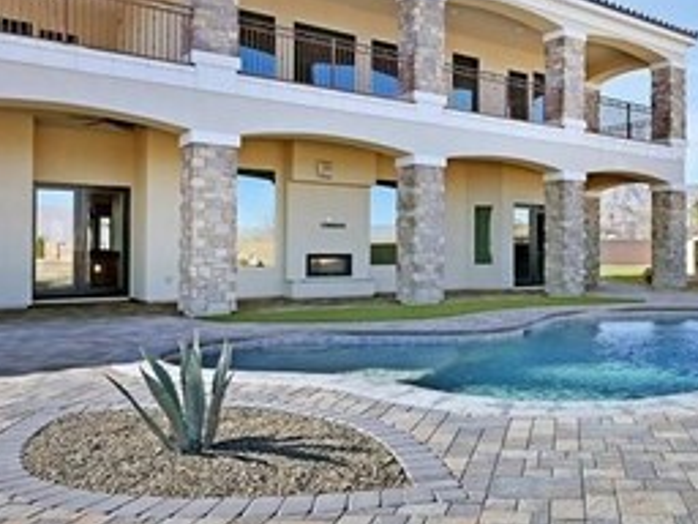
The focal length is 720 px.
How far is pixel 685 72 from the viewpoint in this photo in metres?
18.9

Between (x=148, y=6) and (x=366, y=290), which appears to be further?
(x=366, y=290)

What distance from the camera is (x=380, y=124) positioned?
14.9 metres

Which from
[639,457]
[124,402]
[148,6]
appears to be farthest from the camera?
[148,6]

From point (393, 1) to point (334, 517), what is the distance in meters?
14.4

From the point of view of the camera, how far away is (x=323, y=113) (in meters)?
14.3

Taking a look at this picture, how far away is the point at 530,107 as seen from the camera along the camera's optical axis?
19512mm

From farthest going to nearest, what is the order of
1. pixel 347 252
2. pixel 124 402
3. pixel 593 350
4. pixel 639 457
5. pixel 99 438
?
1. pixel 347 252
2. pixel 593 350
3. pixel 124 402
4. pixel 99 438
5. pixel 639 457

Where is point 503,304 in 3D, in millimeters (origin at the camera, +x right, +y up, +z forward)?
(3303, -884, 14712)

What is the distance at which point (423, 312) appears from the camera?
13.3 meters

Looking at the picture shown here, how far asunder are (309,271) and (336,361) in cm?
787

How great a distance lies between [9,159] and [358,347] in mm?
8275

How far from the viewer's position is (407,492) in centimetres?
398

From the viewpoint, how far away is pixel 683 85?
18.9 m

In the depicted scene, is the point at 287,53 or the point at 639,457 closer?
the point at 639,457

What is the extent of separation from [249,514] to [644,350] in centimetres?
772

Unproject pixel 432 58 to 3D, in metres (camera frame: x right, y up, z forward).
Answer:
(1.88, 4.37, 15.22)

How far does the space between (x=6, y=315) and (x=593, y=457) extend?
11.7 m

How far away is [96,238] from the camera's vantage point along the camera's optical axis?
16629 millimetres

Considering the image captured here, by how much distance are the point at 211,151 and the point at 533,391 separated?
7.98m

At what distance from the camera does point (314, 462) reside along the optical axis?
460cm

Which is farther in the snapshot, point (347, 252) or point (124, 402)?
point (347, 252)

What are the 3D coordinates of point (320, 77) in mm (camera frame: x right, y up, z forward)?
(-501, 4274, 16972)
